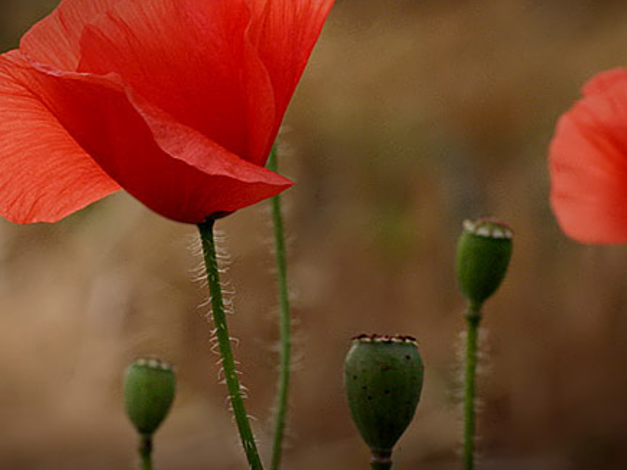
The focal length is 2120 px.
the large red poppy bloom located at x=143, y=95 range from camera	26 cm
